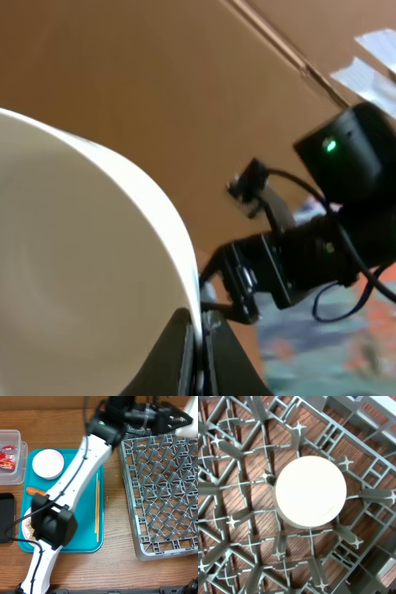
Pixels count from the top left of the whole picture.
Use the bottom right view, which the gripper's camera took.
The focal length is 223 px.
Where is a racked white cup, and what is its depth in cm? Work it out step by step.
Location: (309, 491)
Endpoints: (275, 503), (345, 479)
Apparent size = √((345 − 275)² + (503 − 479)²) = 74 px
Physical size ≈ 5.7 cm
Distance from the camera = focal length × physical size ÷ apparent size = 223 × 5.7 ÷ 74 = 17.2 cm
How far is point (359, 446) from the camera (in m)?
0.273
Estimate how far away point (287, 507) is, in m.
0.177
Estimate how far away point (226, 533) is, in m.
0.296
